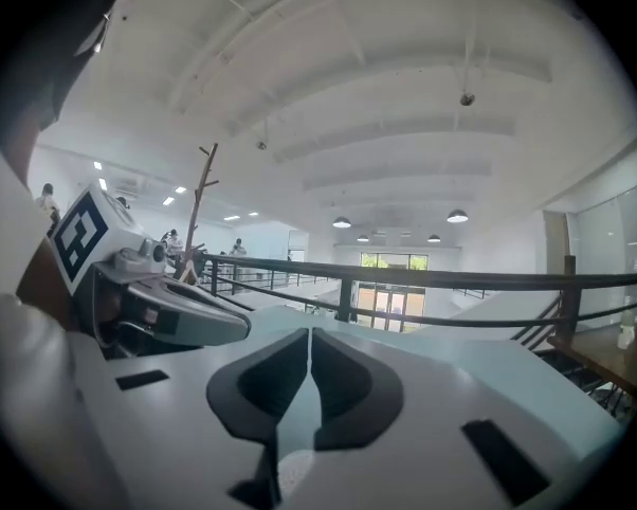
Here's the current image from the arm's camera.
**Camera distance of the surface at (400, 171)? Reply in plain English.**
From where the picture was taken, the surface at (400, 171) is about 3.76 meters away.

**Under 1 meter from the camera, the surface at (417, 131)? True or false?**
False.

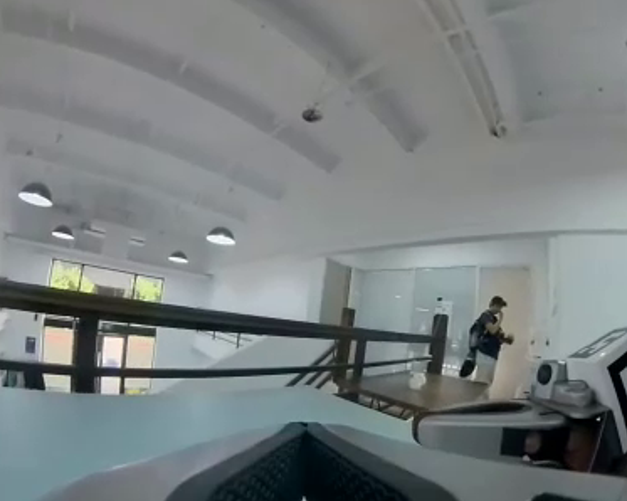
**Camera distance of the surface at (436, 320)? Reply in plain English.**
From where the picture was taken, the surface at (436, 320) is about 2.66 meters away.

**Under 1 meter from the camera, the surface at (476, 200)? True or false?**
False.

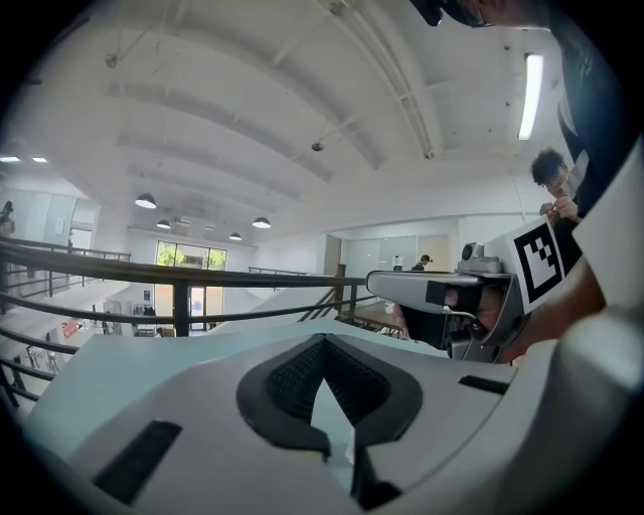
**Camera distance of the surface at (242, 189)? Reply in plain English.**
From where the picture was taken, the surface at (242, 189) is about 4.34 meters away.

**Under 6 meters from the camera, the surface at (251, 152)? True or false?**
True.

